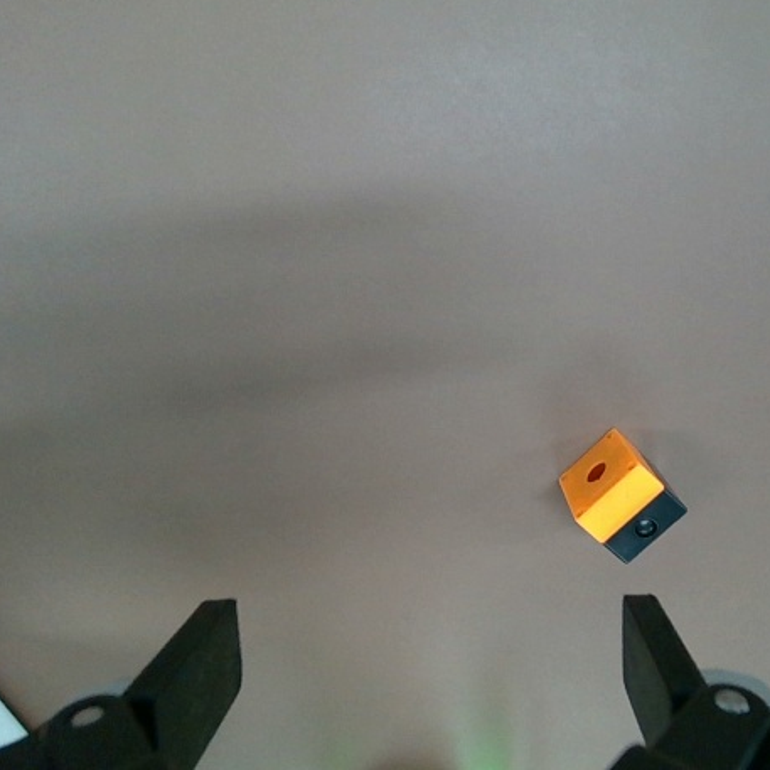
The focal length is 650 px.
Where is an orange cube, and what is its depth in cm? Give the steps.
Pixel: (620, 497)
Endpoints: (582, 457), (653, 538)
Size in pixels = √((653 - 582)² + (538 - 457)²) = 108 px
Real size ≈ 9.1 cm
Depth = focal length × real size / size in pixels = 650 × 9.1 / 108 = 54.8 cm
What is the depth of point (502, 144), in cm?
50.3
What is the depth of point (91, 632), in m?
0.62
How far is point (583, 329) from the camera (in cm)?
55.7
